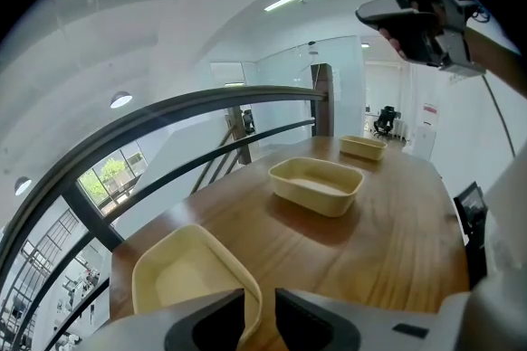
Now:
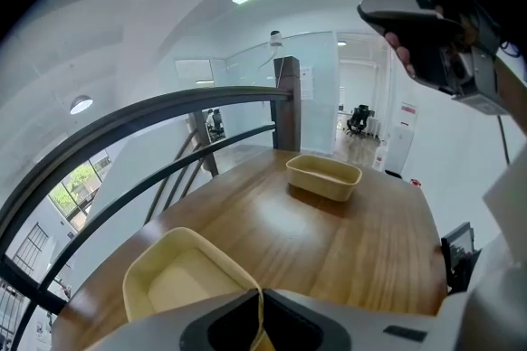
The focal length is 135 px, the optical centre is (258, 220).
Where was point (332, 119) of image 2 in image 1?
[360, 121]
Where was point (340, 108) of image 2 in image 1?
[367, 109]
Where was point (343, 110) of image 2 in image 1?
[370, 112]
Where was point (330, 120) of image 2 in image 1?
[358, 122]
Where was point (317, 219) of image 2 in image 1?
[361, 165]
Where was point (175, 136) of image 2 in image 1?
[216, 130]
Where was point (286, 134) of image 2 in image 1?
[321, 130]
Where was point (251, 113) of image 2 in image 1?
[279, 111]
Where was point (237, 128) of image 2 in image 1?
[267, 125]
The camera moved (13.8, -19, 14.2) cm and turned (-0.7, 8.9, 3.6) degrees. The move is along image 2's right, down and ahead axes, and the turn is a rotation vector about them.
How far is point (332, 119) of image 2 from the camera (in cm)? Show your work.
In image 1: (360, 121)
Lens distortion: too large to triangulate
Estimated depth ~ 212.6 cm
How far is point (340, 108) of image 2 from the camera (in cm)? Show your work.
In image 1: (367, 109)
Lens distortion: too large to triangulate
Estimated depth ~ 360.9 cm
